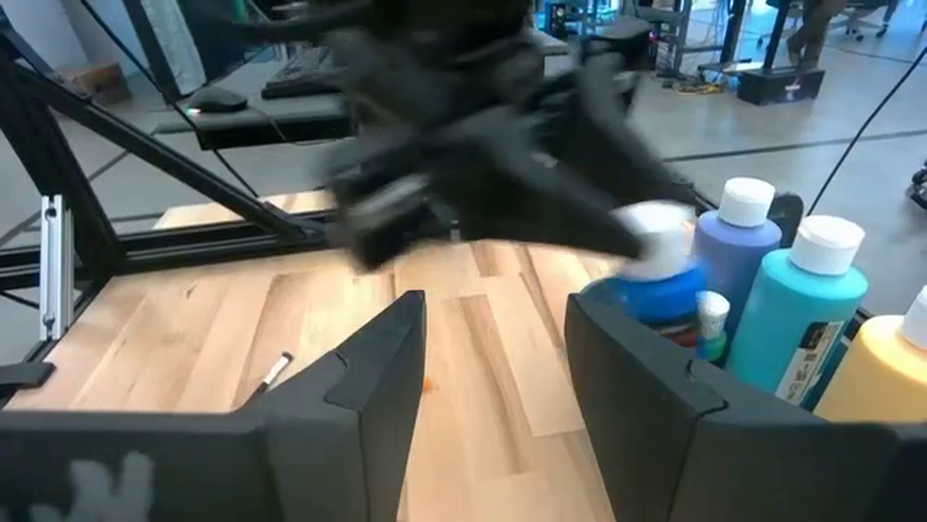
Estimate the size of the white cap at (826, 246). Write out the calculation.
Actual span ≈ 3.2 cm
Endpoints: (817, 272), (836, 218)
Apparent span = √((836 - 817)² + (272 - 218)²) = 57 px
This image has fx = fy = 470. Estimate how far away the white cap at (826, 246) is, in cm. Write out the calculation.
Distance = focal length · actual span / apparent span = 470 · 3.2 / 57 = 26.4 cm
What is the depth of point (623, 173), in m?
0.186
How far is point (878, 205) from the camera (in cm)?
226.7
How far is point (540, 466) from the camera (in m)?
0.322
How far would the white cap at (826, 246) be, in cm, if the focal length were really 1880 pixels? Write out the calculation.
Distance = focal length · actual span / apparent span = 1880 · 3.2 / 57 = 105.5 cm
